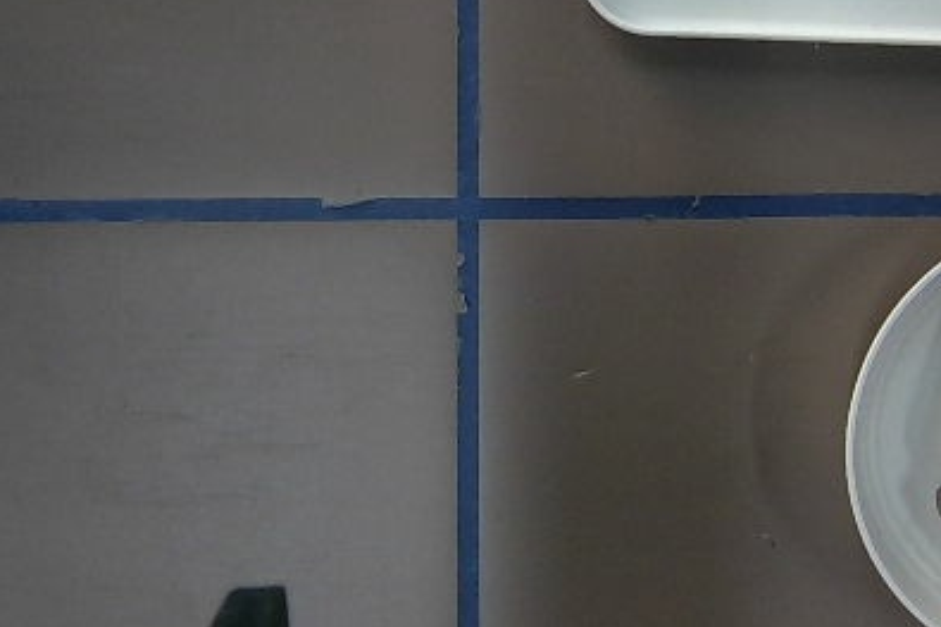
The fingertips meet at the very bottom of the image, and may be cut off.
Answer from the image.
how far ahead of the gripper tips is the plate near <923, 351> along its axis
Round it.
About 32 cm
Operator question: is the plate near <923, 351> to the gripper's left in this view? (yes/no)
No
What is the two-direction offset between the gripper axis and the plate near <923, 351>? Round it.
Right 16 cm, down 4 cm
